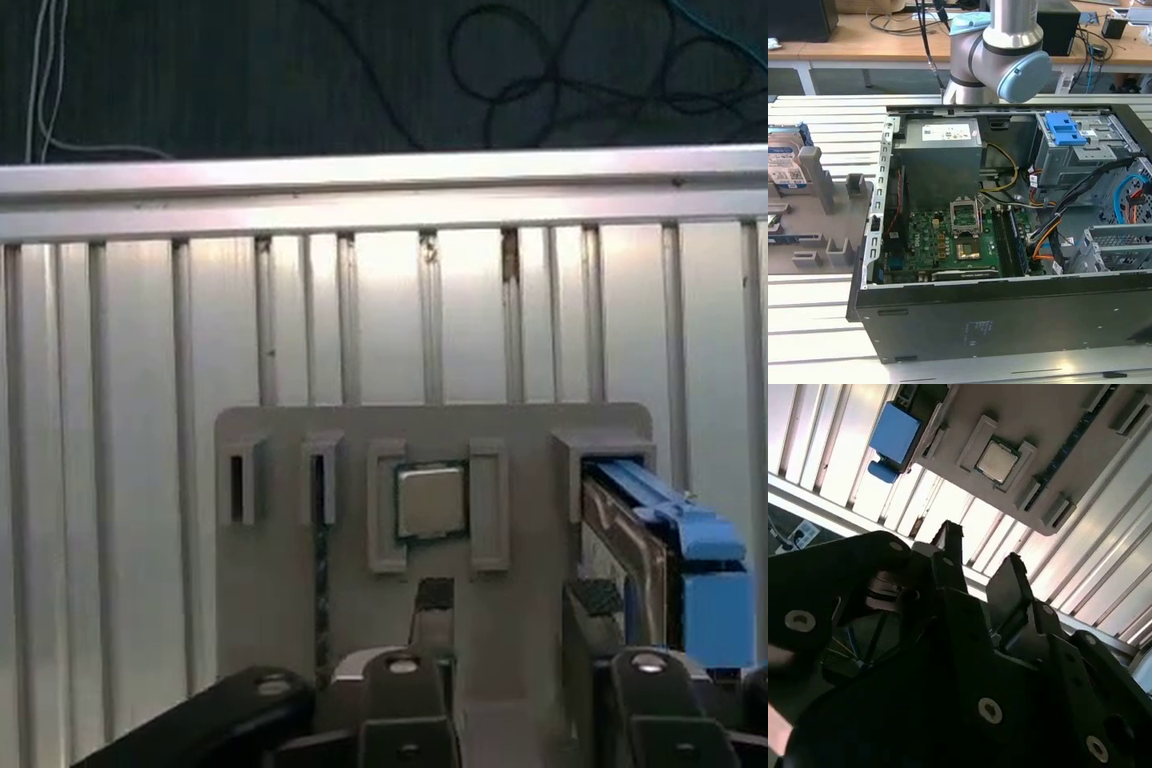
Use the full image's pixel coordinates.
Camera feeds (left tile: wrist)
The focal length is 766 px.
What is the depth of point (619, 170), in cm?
37.8
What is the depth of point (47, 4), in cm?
120.7
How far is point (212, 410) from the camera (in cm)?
36.8
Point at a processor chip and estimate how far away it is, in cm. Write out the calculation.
Pixel: (428, 505)
Edge pixels: (431, 464), (431, 539)
Size in the image = 539 - 464 = 75 px
Physical size ≈ 3.5 cm
Distance from the camera = focal length * physical size / size in the image = 766 * 3.5 / 75 = 35.7 cm
